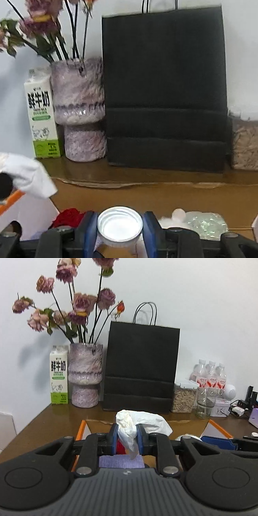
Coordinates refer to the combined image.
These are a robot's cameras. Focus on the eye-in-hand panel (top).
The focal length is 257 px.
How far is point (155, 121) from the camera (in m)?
0.515
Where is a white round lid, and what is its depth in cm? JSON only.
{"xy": [119, 224], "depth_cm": 12.0}
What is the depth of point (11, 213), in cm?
30.0
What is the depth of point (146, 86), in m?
0.500
